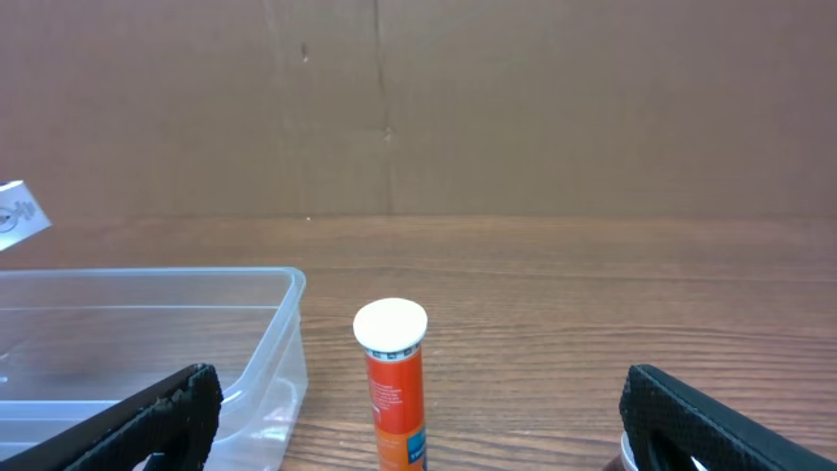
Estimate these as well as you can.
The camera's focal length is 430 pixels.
Relative to the container at (106, 327), the white cap at (390, 321) is on the right in the image.
the depth move for the container at (106, 327) to reach the white cap at (390, 321), relative to the camera, is closer
